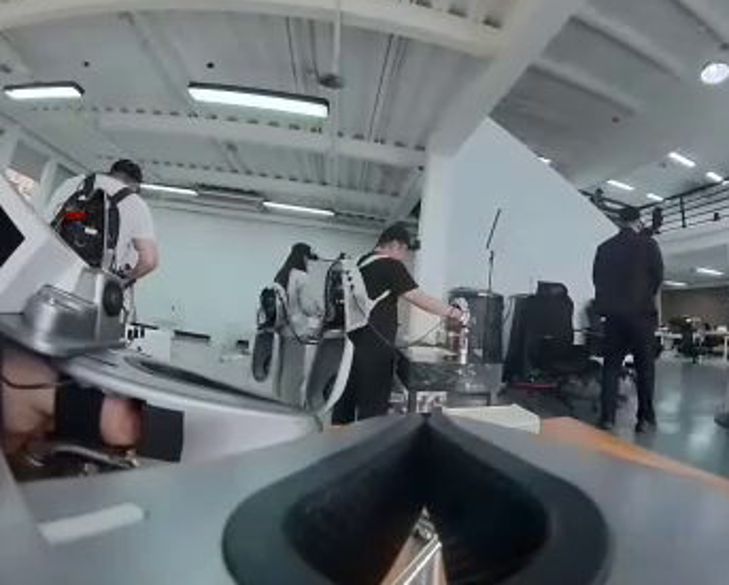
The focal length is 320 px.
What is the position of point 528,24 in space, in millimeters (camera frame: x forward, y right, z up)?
(1234, 823, 1456)

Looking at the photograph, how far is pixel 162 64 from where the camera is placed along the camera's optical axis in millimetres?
2399

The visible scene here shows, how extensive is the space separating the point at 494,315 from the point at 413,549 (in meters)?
2.94

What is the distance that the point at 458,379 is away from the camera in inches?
62.85

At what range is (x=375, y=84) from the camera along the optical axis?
2.44m

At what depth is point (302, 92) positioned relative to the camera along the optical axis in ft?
8.90

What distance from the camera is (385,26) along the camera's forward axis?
155.4 cm

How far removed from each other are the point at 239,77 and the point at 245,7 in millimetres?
1148

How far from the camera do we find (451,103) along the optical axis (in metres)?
2.44

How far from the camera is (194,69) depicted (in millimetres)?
2463

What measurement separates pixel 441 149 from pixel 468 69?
3.375ft

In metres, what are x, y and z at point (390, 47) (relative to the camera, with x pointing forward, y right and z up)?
(1.963, 0.113, 1.771)

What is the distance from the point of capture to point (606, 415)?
6.755ft

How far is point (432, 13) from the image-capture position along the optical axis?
4.979 ft

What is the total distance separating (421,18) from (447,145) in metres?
1.47

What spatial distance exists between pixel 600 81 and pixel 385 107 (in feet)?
19.57

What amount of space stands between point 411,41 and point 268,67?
126.1cm

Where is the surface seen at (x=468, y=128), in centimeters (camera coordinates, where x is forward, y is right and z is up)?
(245.5, 86.3, 142.3)
